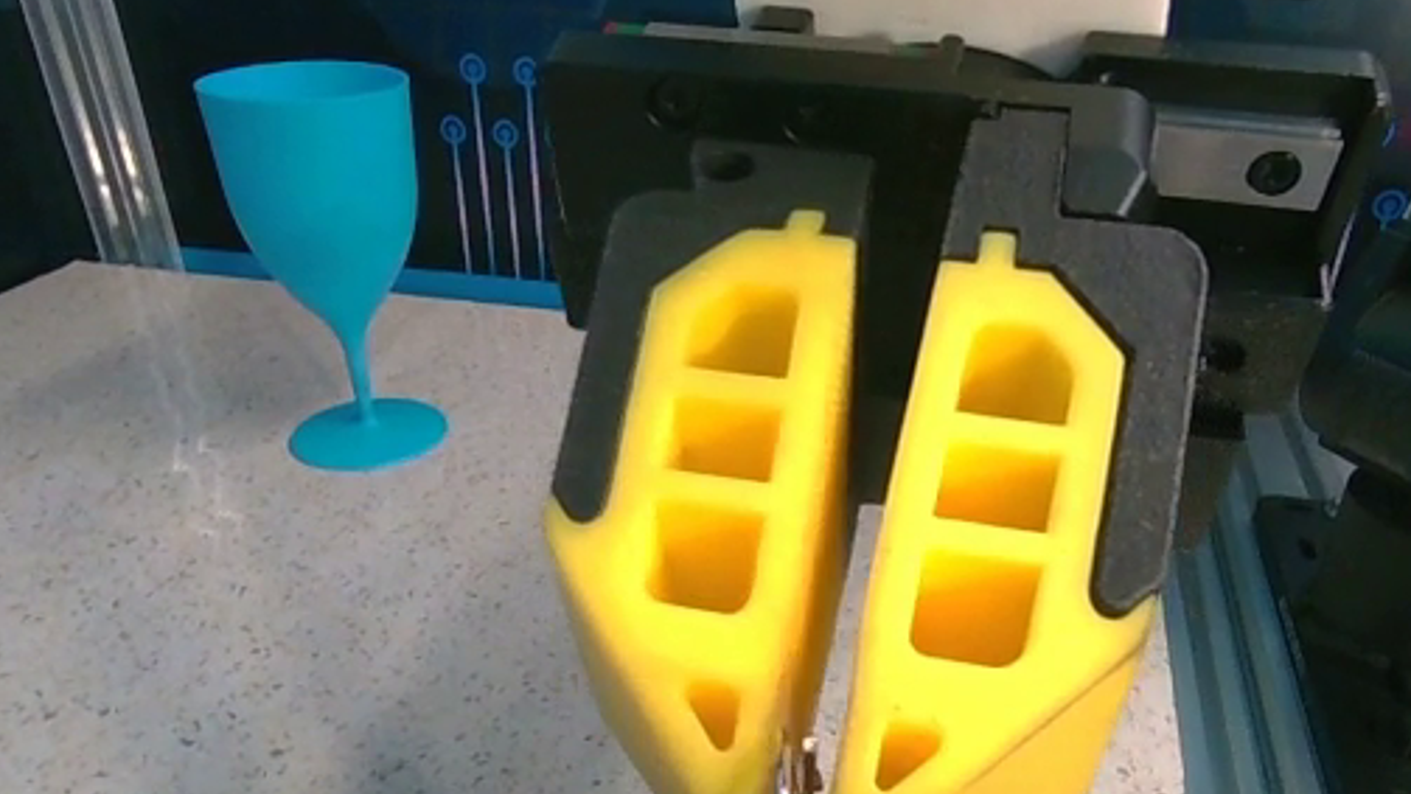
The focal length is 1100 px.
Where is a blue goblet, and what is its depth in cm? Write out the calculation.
Location: (326, 239)
Opposite edges: (299, 62), (345, 469)
Size in the image = √((345 - 299)² + (469 - 62)²) = 410 px
Real size ≈ 18.1 cm
Distance = focal length · real size / size in the image = 1100 · 18.1 / 410 = 48.6 cm
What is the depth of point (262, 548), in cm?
45.3
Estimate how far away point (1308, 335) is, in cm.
13.4
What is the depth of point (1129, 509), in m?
0.10
